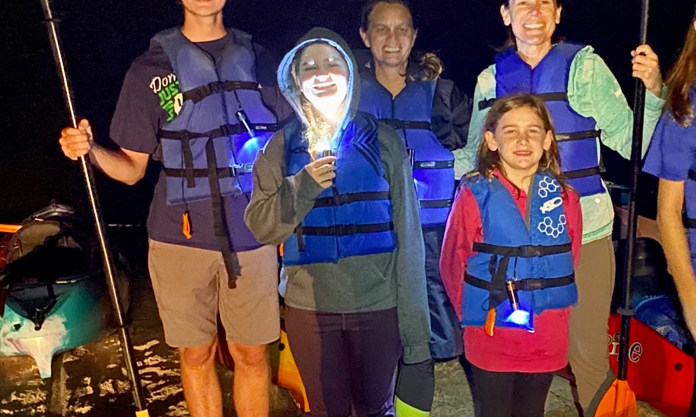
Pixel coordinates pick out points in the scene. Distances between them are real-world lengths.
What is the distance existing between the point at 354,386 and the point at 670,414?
5.74ft

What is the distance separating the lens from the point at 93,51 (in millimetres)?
25376

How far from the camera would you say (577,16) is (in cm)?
2750

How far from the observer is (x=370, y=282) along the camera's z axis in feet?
10.8

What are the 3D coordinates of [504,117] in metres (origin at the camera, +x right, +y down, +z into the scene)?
(0.58, -0.34, 3.23)

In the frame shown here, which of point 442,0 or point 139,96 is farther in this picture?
point 442,0

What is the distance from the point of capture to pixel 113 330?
6.07 meters

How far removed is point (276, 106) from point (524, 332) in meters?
1.32

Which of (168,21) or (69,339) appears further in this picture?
(168,21)

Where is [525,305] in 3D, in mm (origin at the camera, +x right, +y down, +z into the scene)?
(649, 355, 3218)

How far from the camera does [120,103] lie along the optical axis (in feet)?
12.6

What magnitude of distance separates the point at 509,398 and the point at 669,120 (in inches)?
47.0

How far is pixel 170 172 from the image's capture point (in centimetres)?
364

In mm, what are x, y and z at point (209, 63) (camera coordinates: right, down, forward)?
(-549, -591, 3644)

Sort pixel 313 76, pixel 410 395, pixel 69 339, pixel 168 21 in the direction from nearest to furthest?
1. pixel 313 76
2. pixel 410 395
3. pixel 69 339
4. pixel 168 21

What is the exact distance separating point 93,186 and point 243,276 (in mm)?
689

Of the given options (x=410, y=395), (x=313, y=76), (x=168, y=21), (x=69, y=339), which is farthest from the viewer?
(x=168, y=21)

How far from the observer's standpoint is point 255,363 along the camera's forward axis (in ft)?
12.6

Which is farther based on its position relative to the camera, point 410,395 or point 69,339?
point 69,339

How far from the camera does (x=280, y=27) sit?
2919 cm

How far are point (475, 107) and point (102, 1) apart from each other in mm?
33120

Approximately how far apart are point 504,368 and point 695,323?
2.32 feet

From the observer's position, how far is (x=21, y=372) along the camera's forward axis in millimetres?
5713
